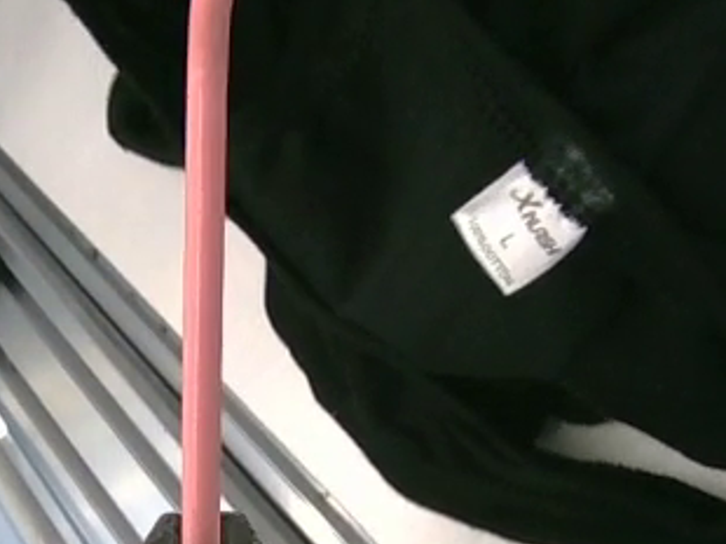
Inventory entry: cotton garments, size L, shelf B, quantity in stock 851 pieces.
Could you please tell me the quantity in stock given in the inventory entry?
851 pieces
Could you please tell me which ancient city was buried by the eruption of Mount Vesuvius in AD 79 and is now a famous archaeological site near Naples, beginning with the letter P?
Pompeii
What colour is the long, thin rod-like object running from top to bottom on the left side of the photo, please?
Pink
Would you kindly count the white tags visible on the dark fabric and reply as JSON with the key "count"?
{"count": 1}
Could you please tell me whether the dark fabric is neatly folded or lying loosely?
The dark fabric is lying loosely rather than neatly folded.
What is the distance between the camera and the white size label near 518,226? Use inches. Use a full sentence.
From the lens, the white size label near 518,226 is about 8 inches away.
